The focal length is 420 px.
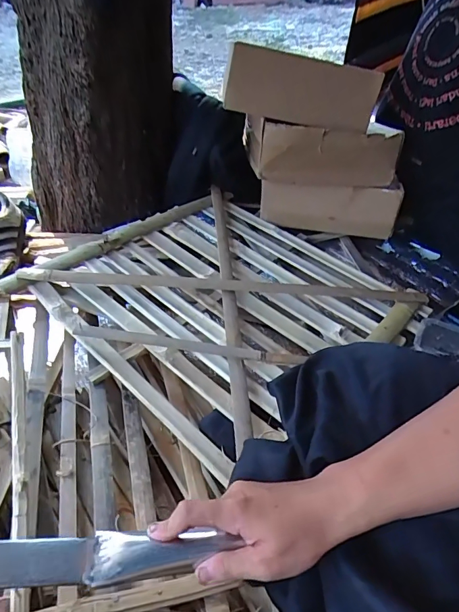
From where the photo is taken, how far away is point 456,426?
0.334 meters

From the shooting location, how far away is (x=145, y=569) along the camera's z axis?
12.83 inches

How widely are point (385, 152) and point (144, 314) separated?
0.543m

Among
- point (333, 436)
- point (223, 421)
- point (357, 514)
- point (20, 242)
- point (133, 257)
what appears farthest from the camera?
point (20, 242)

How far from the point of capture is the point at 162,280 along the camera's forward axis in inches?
26.09

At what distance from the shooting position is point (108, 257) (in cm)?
72.7

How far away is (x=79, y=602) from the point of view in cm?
35.6

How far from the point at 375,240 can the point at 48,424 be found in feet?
2.388

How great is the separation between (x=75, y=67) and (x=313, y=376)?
0.638 metres

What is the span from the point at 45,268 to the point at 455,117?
741 mm

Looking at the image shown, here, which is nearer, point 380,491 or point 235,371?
point 380,491

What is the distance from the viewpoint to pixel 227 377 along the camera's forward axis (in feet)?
1.853

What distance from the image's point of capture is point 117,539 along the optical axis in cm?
34.4

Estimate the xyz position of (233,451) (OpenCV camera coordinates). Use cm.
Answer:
(0.5, 16.7, 48.6)

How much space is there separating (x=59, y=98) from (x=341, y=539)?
784 millimetres

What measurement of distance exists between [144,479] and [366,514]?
24.2 cm

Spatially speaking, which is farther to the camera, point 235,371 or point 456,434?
point 235,371

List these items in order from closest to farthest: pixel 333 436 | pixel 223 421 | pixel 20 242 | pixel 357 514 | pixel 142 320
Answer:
pixel 357 514, pixel 333 436, pixel 223 421, pixel 142 320, pixel 20 242

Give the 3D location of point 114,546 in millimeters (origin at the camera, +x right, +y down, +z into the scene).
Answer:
(-92, 193, 339)

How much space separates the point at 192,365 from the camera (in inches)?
22.57

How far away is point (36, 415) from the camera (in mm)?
493

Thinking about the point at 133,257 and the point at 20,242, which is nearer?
the point at 133,257

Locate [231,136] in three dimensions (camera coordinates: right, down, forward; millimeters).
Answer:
(5, -365, 914)
